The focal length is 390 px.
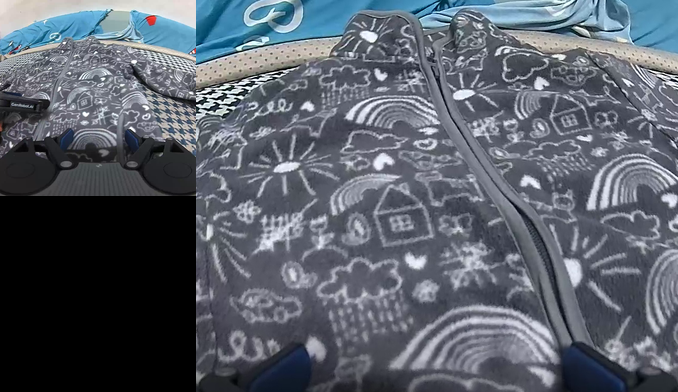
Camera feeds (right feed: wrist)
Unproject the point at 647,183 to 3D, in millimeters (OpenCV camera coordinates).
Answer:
(133, -12, 223)

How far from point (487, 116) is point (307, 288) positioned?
176 mm

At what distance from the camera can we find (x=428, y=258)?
180 millimetres

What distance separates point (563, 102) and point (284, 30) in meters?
0.32

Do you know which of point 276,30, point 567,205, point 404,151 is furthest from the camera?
point 276,30

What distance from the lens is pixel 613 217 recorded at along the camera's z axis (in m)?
0.21

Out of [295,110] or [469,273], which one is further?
[295,110]

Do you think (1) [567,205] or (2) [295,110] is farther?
(2) [295,110]

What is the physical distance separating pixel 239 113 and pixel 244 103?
1.8cm

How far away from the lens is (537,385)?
0.398 feet

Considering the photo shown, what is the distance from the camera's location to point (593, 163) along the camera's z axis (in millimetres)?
238

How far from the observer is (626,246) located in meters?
0.17

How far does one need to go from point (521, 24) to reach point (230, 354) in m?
0.42

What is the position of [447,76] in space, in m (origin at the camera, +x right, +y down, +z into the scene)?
(0.009, -0.100, 0.314)

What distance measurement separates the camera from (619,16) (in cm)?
41.8

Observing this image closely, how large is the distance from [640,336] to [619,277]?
0.03 meters

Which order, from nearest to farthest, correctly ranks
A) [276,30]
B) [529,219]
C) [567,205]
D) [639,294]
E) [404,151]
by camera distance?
1. [639,294]
2. [529,219]
3. [567,205]
4. [404,151]
5. [276,30]

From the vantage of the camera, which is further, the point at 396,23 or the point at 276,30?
the point at 276,30

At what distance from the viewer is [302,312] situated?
6.12 inches

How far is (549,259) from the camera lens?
0.552ft

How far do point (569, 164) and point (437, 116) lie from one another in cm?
9.8

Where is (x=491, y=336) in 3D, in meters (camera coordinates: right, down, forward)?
(0.022, 0.054, 0.143)

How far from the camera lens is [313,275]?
17.1 cm
